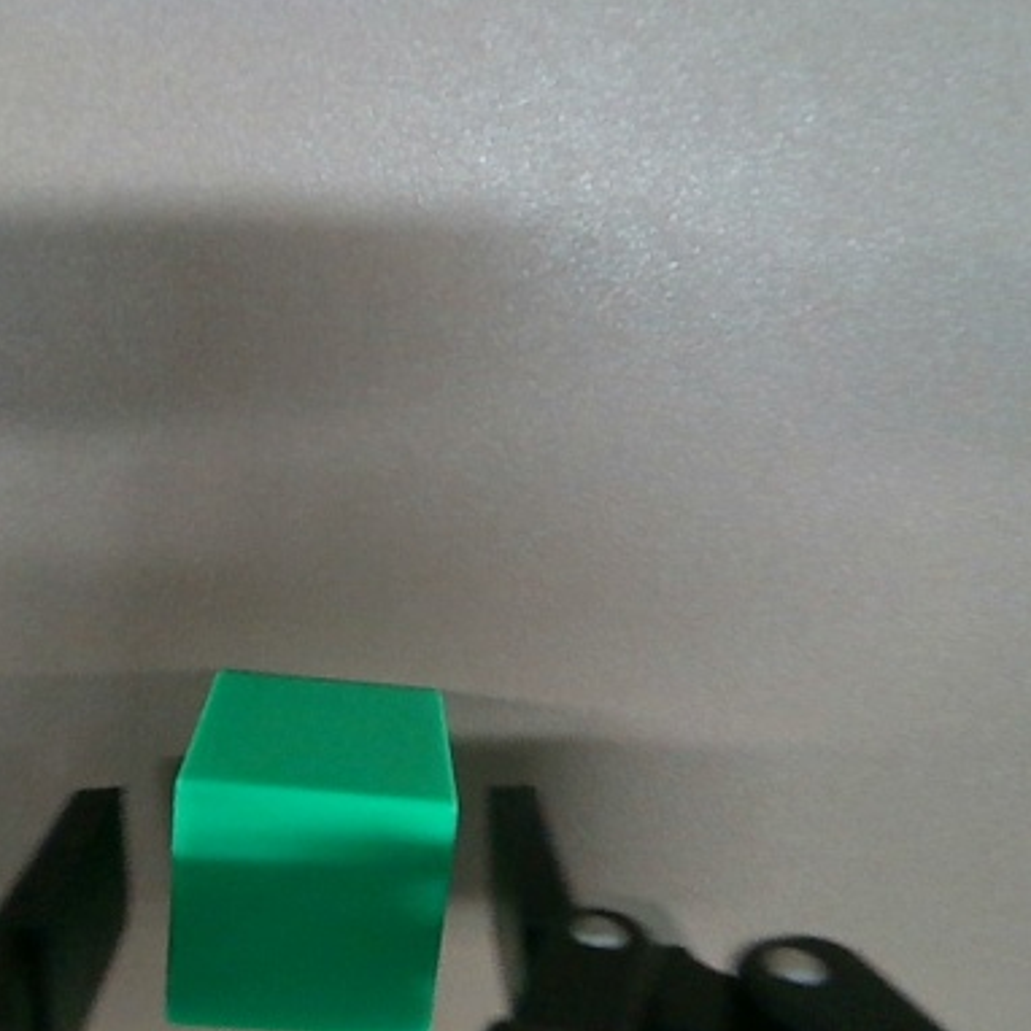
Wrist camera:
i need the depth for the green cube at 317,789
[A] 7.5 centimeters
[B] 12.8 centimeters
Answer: B
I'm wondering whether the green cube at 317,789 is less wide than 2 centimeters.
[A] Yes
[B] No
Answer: B
